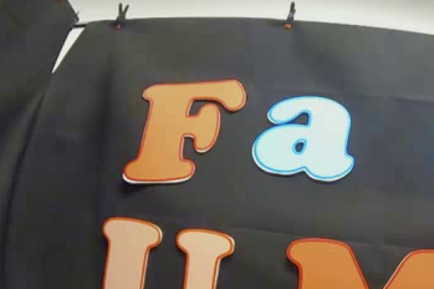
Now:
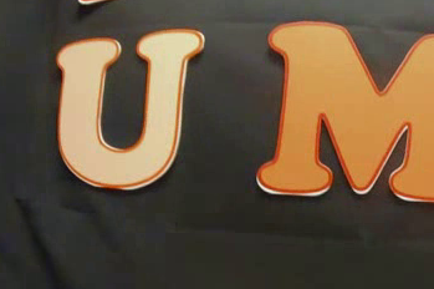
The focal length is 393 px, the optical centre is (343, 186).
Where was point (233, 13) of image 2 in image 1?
[257, 217]
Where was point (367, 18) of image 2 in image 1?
[367, 233]
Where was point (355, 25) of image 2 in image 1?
[357, 241]
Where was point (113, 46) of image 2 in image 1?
[155, 232]
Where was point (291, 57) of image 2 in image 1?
[304, 269]
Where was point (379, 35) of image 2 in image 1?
[376, 250]
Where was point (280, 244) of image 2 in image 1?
out of view
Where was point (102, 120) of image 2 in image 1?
out of view
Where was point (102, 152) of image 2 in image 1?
out of view
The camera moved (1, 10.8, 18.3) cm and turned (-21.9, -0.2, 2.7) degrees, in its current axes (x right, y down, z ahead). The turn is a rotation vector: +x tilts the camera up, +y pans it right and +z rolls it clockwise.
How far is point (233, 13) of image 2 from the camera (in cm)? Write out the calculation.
Match in image 1: (257, 217)
Lens distortion: too large to triangulate
Estimated depth ≈ 57.4 cm
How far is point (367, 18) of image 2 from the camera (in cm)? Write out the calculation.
Match in image 1: (367, 233)
Lens distortion: too large to triangulate
Estimated depth ≈ 58.0 cm
